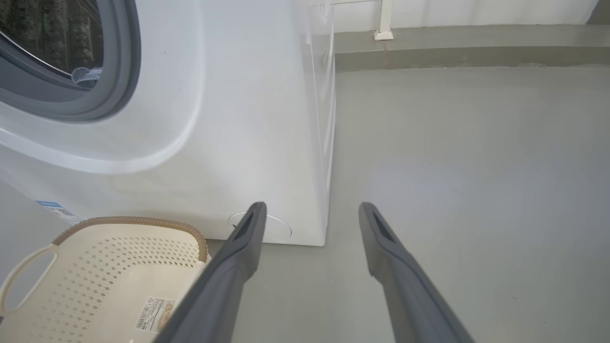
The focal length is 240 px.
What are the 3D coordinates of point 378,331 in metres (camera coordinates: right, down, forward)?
(0.109, 0.243, 0.351)

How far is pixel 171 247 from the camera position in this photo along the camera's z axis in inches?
16.21

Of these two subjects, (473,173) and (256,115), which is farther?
(473,173)

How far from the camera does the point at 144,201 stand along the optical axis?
389mm

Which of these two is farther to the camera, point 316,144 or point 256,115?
point 316,144

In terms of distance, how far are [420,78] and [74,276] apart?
40.46 inches

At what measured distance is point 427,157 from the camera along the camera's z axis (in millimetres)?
565

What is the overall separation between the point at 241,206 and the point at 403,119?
0.526 meters

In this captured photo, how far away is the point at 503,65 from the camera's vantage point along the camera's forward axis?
78.6 cm

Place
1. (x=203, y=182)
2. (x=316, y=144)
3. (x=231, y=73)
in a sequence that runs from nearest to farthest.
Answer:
(x=231, y=73) < (x=316, y=144) < (x=203, y=182)

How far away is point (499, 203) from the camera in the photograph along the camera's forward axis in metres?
0.461

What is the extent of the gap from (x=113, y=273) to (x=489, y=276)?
2.258ft

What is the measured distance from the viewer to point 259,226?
90mm

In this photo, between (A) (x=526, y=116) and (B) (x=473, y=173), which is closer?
(B) (x=473, y=173)

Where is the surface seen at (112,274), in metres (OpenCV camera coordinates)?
(-0.381, 0.201, 0.443)

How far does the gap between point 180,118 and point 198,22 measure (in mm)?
119

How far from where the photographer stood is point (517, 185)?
483mm

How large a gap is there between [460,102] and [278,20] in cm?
71.9

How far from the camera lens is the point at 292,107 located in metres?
0.216

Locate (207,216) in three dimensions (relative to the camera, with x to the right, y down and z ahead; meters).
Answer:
(-0.171, 0.076, 0.401)

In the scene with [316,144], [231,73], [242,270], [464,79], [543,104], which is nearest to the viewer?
[242,270]

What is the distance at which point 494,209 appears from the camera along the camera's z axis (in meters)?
0.454

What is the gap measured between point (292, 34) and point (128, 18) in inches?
5.83
